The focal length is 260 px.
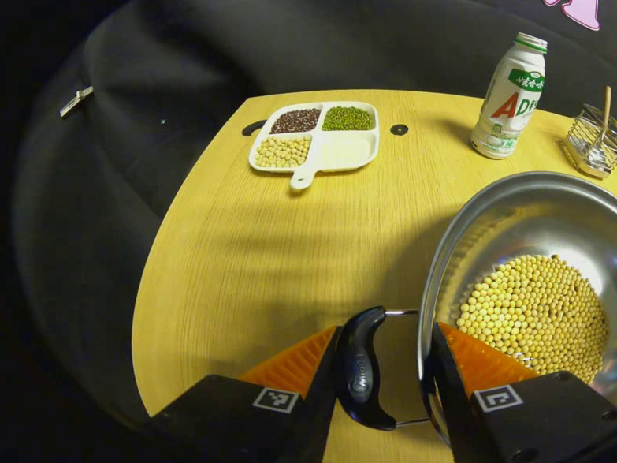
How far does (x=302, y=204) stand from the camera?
253mm

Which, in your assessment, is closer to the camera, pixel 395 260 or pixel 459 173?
pixel 395 260

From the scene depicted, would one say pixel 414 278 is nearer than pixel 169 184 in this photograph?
Yes

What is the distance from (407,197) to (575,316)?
223 mm

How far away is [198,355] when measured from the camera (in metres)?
0.182

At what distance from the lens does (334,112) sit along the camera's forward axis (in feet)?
1.054

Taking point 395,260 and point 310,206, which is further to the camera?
point 310,206

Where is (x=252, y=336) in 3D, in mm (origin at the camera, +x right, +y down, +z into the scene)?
(-51, 94, 186)

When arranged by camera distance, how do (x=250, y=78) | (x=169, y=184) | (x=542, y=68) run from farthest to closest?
(x=169, y=184), (x=250, y=78), (x=542, y=68)

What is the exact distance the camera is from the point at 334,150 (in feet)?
0.891

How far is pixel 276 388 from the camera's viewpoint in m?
0.082

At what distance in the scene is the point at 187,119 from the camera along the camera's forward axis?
48.5 cm

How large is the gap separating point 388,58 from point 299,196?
0.388 meters

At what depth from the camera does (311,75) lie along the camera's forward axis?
414 mm

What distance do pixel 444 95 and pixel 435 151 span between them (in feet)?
0.749

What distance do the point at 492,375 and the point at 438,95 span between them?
50.4 cm

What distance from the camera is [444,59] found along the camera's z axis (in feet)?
1.136

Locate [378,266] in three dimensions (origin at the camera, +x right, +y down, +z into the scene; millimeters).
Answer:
(57, 33, 201)

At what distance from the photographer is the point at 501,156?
23.6 cm

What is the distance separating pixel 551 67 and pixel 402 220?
0.584 m

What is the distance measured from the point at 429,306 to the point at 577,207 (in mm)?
188

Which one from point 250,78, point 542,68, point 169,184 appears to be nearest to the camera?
point 542,68

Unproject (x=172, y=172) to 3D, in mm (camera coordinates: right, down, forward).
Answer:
(-351, -152, 548)
